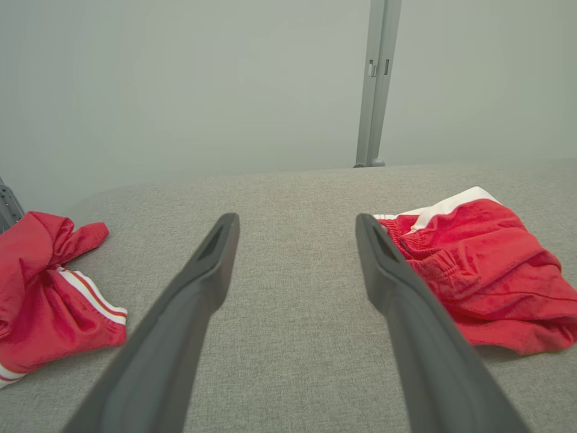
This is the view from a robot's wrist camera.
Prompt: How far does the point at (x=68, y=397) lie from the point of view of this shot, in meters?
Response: 0.207 m.

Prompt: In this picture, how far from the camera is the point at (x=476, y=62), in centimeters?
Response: 69.5 cm.

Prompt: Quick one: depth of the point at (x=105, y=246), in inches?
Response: 13.3 in.

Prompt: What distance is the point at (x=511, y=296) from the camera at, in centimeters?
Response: 21.7 cm.

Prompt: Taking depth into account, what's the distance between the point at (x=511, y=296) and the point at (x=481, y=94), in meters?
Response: 0.722 m.

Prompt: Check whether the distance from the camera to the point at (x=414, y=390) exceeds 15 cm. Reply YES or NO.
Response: NO.

